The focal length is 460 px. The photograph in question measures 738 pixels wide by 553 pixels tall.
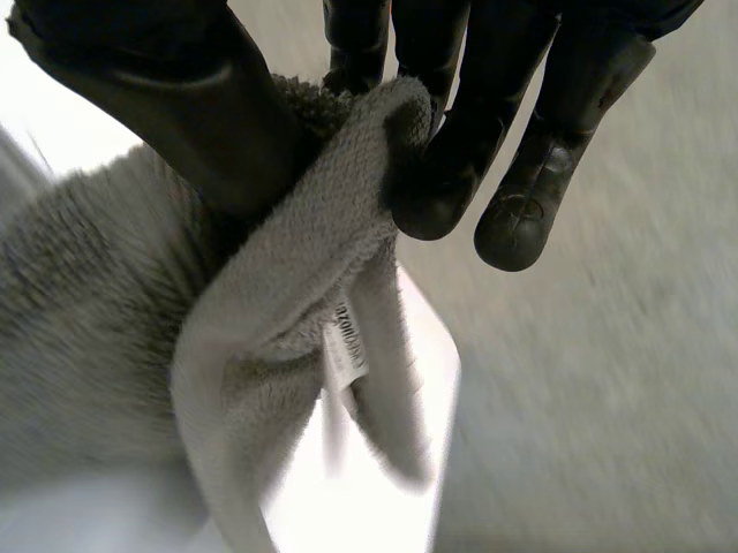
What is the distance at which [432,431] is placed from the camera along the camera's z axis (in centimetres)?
51.7

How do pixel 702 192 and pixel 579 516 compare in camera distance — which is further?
pixel 579 516

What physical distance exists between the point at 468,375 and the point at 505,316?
115 mm

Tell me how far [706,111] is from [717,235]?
150 mm

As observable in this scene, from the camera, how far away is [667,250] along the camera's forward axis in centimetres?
57.0

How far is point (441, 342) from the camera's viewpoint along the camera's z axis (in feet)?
2.127

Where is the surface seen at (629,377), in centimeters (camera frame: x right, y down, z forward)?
(37.3, 14.8, 63.7)

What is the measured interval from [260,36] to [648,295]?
0.628 metres

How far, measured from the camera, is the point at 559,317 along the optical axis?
25.06 inches

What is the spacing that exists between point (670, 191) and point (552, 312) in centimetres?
20.9

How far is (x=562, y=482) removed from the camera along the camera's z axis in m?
0.721

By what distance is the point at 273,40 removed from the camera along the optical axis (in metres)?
0.615

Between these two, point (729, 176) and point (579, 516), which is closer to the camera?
point (729, 176)

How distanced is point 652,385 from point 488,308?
249 millimetres

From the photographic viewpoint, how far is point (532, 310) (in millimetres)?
644

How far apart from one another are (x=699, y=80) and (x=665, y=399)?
41.7 centimetres

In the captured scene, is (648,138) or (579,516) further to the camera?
(579,516)

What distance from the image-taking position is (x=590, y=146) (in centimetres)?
55.4

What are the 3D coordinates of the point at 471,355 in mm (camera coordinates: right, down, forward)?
(162, 126, 693)

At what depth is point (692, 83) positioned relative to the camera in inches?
19.88

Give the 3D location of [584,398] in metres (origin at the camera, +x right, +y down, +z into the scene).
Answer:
(0.323, 0.185, 0.666)
